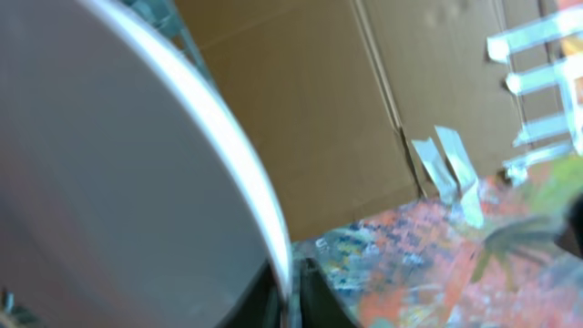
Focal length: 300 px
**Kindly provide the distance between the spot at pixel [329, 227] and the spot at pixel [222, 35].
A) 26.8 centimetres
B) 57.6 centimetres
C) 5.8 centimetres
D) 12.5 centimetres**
B

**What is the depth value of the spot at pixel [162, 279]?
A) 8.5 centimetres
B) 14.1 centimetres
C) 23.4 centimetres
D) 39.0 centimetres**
B

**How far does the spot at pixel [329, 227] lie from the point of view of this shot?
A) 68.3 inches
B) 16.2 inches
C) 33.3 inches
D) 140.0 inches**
C

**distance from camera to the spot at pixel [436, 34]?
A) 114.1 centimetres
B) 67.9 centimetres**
B

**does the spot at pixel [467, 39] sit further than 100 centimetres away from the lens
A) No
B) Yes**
A

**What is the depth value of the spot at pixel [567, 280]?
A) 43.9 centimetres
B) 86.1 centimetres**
B

